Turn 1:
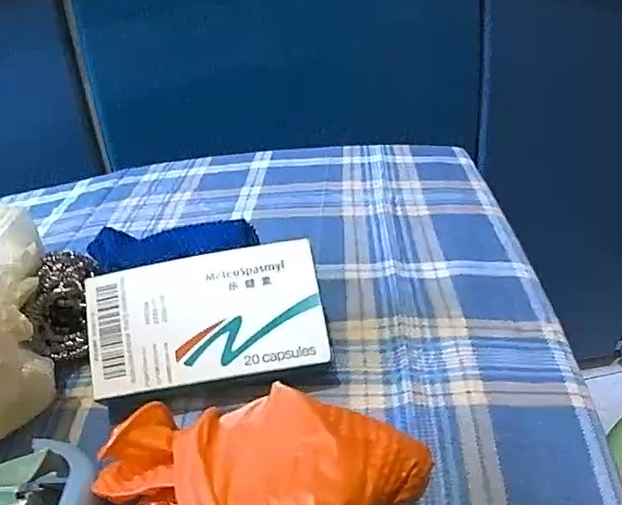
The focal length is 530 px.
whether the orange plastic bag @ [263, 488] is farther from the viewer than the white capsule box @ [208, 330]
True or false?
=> false
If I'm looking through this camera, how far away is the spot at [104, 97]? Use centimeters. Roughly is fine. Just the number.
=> 56
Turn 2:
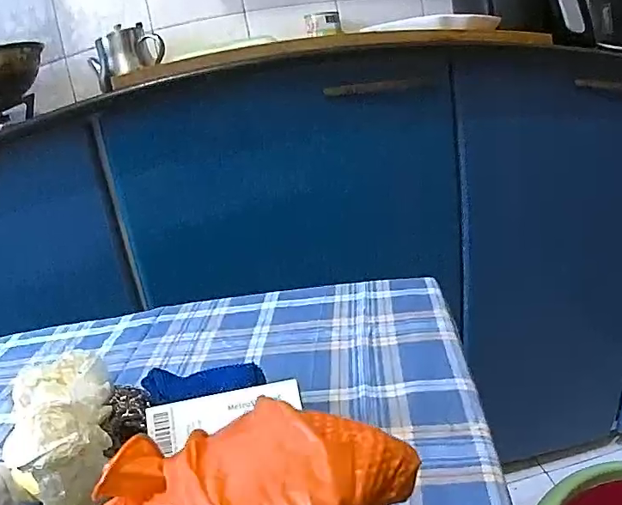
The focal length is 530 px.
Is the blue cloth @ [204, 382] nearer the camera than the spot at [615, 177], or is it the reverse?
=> blue cloth @ [204, 382]
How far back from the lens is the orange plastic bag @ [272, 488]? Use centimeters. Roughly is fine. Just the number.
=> 9
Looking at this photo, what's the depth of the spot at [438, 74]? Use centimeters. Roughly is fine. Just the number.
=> 69
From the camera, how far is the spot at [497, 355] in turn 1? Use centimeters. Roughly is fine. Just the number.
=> 20
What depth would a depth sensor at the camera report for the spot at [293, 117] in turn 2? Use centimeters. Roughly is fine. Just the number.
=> 67
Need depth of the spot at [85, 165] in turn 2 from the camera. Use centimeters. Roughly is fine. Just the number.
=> 65
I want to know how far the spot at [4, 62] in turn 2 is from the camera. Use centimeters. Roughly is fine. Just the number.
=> 75
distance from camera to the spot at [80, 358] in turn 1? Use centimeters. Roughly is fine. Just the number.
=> 22
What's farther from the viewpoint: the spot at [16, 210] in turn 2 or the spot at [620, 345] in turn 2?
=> spot at [620, 345] in turn 2
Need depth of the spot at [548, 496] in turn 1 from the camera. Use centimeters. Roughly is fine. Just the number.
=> 14
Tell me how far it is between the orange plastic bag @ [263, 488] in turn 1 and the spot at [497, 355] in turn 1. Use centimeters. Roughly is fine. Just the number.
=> 13
